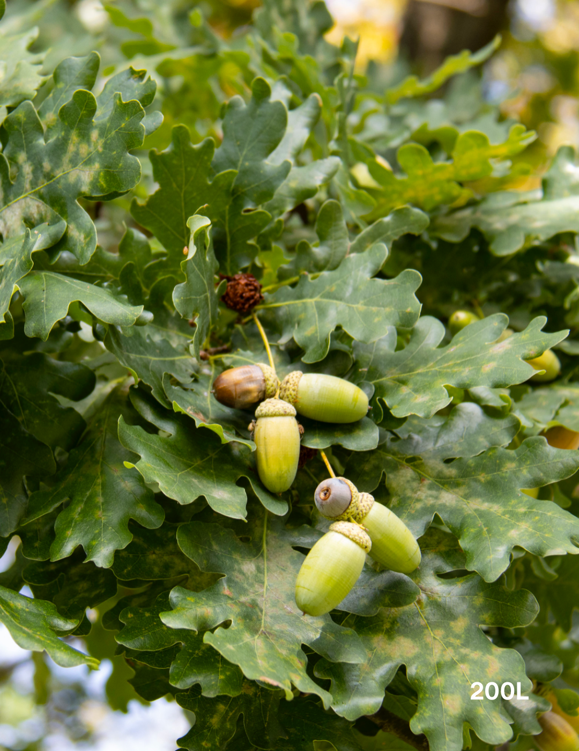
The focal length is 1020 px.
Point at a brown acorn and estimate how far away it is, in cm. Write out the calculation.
Pixel: (245, 385)
Opposite edges: (213, 392), (279, 378)
Span in pixels = √((279 - 213)² + (392 - 378)²) = 67 px
Actual span ≈ 2.1 cm
Distance from the camera = focal length · actual span / span in pixels = 1020 · 2.1 / 67 = 32.0 cm
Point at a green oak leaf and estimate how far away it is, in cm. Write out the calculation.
Pixel: (448, 362)
Opposite edges: (358, 380), (565, 335)
Span in pixels = √((565 - 358)² + (380 - 335)²) = 212 px
Actual span ≈ 6.6 cm
Distance from the camera = focal length · actual span / span in pixels = 1020 · 6.6 / 212 = 31.8 cm
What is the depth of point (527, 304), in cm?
41.0
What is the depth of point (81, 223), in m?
0.307
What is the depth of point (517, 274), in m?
0.413
